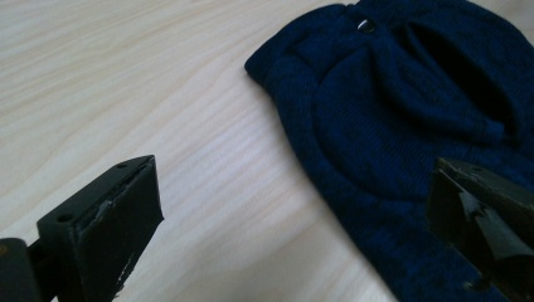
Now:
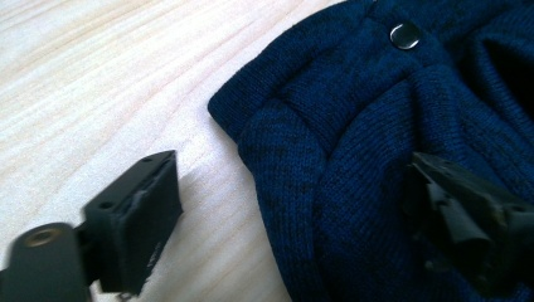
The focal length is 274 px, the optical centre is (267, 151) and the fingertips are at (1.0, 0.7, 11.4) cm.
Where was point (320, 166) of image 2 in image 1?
[315, 83]
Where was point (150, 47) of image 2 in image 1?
[204, 36]
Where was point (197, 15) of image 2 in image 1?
[234, 20]
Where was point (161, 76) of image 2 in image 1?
[212, 52]
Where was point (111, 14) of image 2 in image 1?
[180, 17]
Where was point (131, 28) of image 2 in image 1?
[192, 26]
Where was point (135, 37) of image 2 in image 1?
[195, 30]
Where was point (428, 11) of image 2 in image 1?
[380, 12]
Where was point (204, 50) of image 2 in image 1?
[240, 39]
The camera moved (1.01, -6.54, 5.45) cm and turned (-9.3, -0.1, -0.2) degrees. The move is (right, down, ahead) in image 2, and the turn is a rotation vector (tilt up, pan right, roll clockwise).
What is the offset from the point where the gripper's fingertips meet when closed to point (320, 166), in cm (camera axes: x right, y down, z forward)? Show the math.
Same point in image 1: (315, 83)
Lens distortion: small
Without the rotation = (315, 83) rotated by (9.3, 0.1, 0.2) degrees = (319, 34)
Parallax in y = 34 - 166 = -132 px
Pixels from centre = 34 - 151 = -117 px
Depth = (focal length · move down - pixels from centre · move ahead) / parallax = (274 · (-6.54) - (-117) · 5.45) / (-132) = (-1791.96 - (-637.65)) / (-132) = -1154.31 / (-132) = 8.7 cm
Right of the camera = (x - centre x) · depth / focal length = (320 - 267) · 8.7 / 274 = 1.7 cm
Down from the camera = (y - centre y) · depth / focal length = (166 - 151) · 8.7 / 274 = 0.5 cm
Offset = (right, down, depth) - fingertips = (1.7, 0.5, 8.7) - (1.0, 0.7, 11.4) = (0.7, -0.2, -2.7) cm
Between the fingers? maybe
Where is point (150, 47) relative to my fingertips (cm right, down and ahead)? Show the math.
Same point in image 1: (204, 36)
Lens distortion: small
Without the rotation = (204, 36) rotated by (9.3, 0.1, 0.2) degrees = (199, -21)
Parallax in y = -21 - 47 = -68 px
Pixels from centre = -21 - 151 = -172 px
Depth = (focal length · move down - pixels from centre · move ahead) / parallax = (274 · (-6.54) - (-172) · 5.45) / (-68) = (-1791.96 - (-937.4)) / (-68) = -854.56 / (-68) = 12.6 cm
Right of the camera = (x - centre x) · depth / focal length = (150 - 267) · 12.6 / 274 = -5.4 cm
Down from the camera = (y - centre y) · depth / focal length = (47 - 151) · 12.6 / 274 = -4.8 cm
Offset = (right, down, depth) - fingertips = (-5.4, -4.8, 12.6) - (1.0, 0.7, 11.4) = (-6.4, -5.5, 1.2) cm
Between the fingers? no
